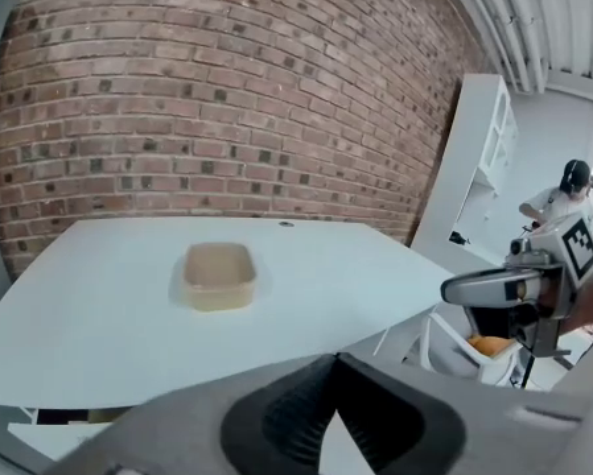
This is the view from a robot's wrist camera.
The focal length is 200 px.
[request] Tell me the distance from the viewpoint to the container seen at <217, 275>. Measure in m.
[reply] I'd say 0.399 m.
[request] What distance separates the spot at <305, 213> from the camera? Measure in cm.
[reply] Somewhere near 89.5 cm.
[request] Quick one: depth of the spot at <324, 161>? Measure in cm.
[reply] Somewhere near 83.2 cm.
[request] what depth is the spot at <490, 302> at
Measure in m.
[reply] 0.133 m or so.
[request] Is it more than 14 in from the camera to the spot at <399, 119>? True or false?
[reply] true
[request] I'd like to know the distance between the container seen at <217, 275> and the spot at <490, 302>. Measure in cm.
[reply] Around 44.1 cm.
